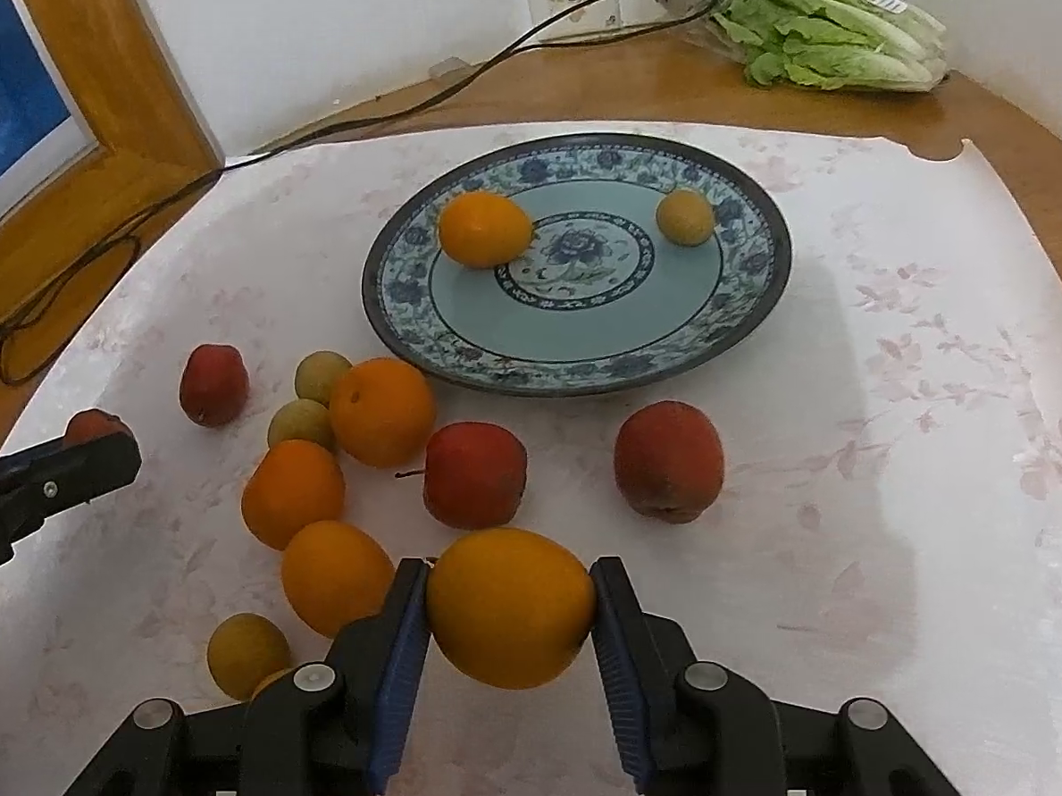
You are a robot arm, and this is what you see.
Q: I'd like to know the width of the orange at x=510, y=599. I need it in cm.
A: The true width of the orange at x=510, y=599 is 3.4 cm.
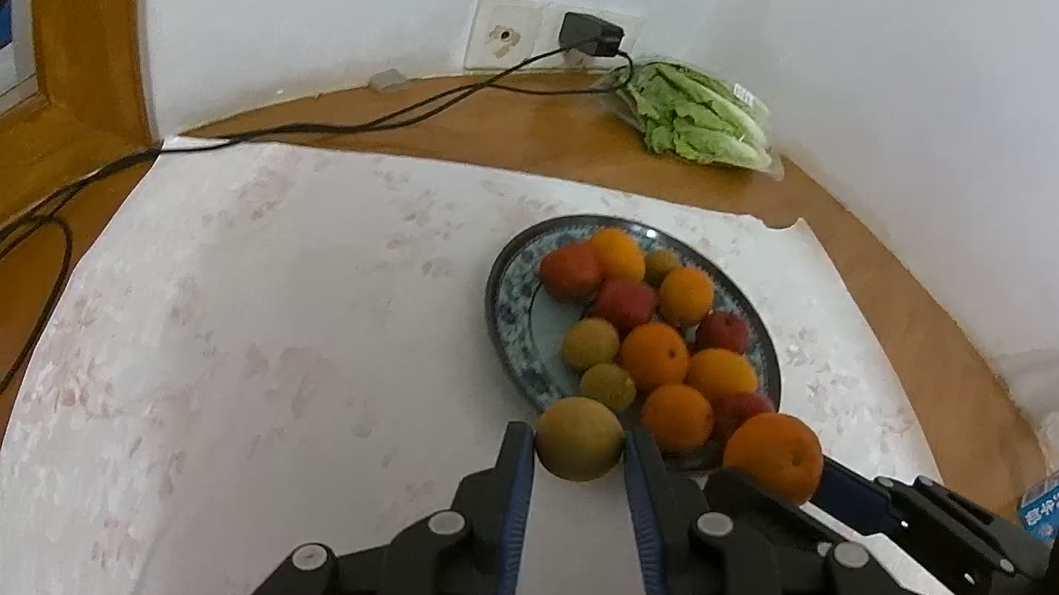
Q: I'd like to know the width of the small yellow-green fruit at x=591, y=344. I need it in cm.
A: The true width of the small yellow-green fruit at x=591, y=344 is 2.8 cm.
